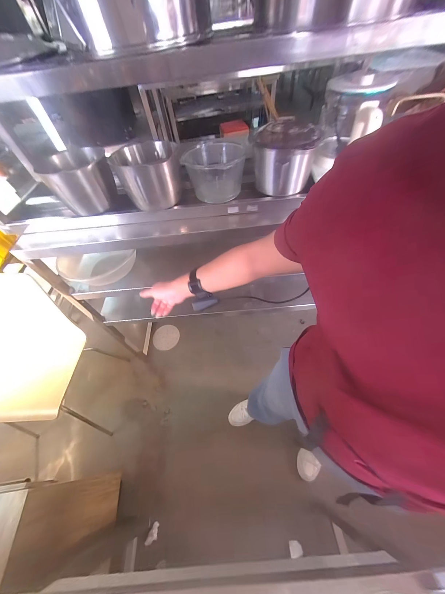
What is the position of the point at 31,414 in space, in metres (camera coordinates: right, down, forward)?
(-0.915, 0.562, 1.022)

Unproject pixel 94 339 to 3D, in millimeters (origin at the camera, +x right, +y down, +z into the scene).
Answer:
(-775, 258, 1286)

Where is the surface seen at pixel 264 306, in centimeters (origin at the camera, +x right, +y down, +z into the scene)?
(20.2, 4.4, 102.1)

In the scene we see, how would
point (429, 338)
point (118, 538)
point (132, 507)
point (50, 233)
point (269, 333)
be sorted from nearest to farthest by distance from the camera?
point (429, 338) < point (50, 233) < point (118, 538) < point (132, 507) < point (269, 333)

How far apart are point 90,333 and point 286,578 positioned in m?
1.311

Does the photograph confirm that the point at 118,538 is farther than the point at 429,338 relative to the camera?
Yes

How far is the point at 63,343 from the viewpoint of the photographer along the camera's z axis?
1.154m

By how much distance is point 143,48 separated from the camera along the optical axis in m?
0.399

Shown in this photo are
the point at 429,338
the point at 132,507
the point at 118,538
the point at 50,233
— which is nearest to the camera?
the point at 429,338

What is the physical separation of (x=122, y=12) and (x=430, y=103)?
0.895 metres

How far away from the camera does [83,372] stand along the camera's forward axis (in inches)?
52.36

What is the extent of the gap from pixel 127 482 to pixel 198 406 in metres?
0.503

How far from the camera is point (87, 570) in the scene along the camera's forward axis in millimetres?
773

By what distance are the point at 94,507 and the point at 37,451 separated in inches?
29.12

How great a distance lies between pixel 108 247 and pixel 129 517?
1248mm

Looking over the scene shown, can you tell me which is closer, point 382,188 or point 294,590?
point 382,188

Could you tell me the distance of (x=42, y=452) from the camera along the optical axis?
1267 mm

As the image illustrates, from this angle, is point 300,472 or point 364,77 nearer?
point 364,77

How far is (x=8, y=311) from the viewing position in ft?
4.678

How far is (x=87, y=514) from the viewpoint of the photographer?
80.6 centimetres

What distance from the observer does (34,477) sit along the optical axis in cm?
120.3

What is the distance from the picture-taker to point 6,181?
5.814 ft

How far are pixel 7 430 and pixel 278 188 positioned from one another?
6.480 feet
